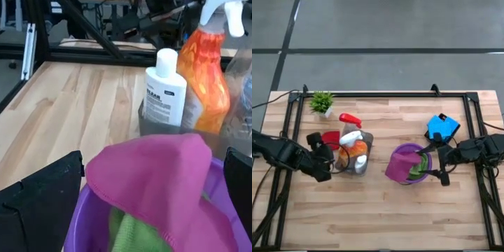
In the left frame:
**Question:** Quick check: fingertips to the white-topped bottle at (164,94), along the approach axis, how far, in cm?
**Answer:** The approach-axis offset between the TCP and the white-topped bottle at (164,94) is 22.9 cm.

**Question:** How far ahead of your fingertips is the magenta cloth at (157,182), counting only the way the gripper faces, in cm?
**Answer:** Ignoring sideways offset, the magenta cloth at (157,182) is ahead of the fingertips along the tool axis by 5.4 cm.

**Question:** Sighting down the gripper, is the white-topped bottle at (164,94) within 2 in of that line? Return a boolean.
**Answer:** True

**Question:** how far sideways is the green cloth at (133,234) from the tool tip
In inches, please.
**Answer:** Laterally, the green cloth at (133,234) lies away from the gripper tips by 0.5 in left.

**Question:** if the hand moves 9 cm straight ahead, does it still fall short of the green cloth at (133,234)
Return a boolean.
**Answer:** False

